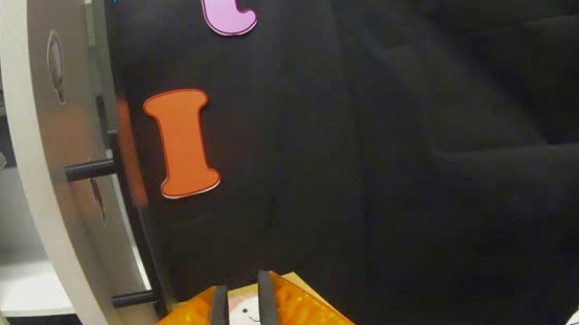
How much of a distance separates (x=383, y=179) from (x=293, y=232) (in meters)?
0.364

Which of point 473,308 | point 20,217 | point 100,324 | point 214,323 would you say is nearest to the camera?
point 214,323

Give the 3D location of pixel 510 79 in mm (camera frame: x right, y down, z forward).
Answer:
(588, -225, 712)

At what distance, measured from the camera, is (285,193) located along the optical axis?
1.058 m

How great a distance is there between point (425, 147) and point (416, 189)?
0.509ft

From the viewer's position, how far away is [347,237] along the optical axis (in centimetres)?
121.1

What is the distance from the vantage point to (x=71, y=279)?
0.141m

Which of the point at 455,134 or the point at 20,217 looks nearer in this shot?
the point at 20,217

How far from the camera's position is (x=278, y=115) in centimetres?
102.1

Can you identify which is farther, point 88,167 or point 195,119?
point 195,119

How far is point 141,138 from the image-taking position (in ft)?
2.691

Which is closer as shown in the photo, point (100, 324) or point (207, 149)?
point (100, 324)

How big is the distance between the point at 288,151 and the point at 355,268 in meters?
0.615

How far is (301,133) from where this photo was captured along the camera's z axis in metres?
1.069

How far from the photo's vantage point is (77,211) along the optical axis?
0.164 metres

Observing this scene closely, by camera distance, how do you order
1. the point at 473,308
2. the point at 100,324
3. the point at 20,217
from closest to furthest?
the point at 100,324, the point at 20,217, the point at 473,308

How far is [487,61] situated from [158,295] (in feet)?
3.046

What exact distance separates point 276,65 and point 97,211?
0.888 metres

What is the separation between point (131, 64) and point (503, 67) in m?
0.991

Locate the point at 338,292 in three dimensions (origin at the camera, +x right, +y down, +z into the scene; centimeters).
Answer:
(20.8, 57.6, 122.8)

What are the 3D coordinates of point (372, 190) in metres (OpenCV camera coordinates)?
(0.297, 0.114, 1.162)

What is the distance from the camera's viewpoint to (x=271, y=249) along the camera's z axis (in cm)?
105.4

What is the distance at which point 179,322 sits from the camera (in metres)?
0.100
